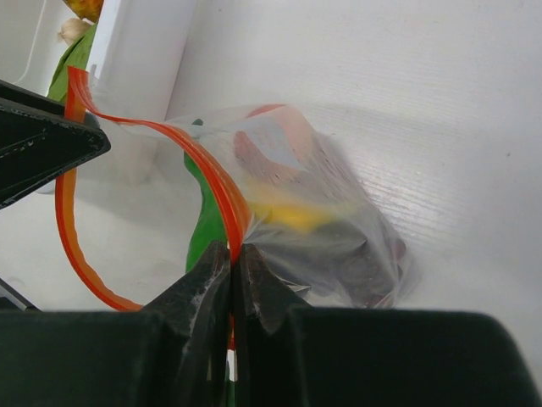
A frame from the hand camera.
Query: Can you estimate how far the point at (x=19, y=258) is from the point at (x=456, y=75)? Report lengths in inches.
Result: 25.0 inches.
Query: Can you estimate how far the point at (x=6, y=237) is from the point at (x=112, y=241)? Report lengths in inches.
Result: 9.4 inches.
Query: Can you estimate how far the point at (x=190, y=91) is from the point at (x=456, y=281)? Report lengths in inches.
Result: 13.9 inches.
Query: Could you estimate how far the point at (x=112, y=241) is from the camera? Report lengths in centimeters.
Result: 47.3 centimeters.
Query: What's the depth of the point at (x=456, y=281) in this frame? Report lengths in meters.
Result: 0.327 meters.
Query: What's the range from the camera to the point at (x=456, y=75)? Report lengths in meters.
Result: 0.343 meters.
